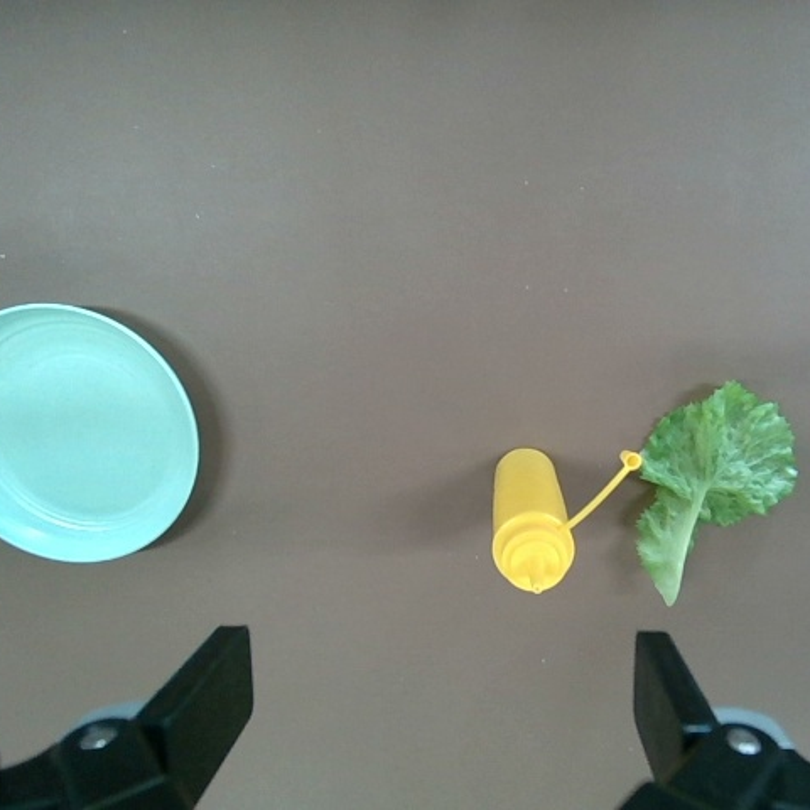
Question: If someone said the leaf at column 709, row 476 is to the right of the yellow squeeze bottle at column 534, row 517 in this photo, would they be wrong?
A: no B: yes
Answer: A

Question: Would the yellow squeeze bottle at column 534, row 517 have to move leftward in the image to sit directly above or below the leaf at column 709, row 476?
A: no B: yes
Answer: A

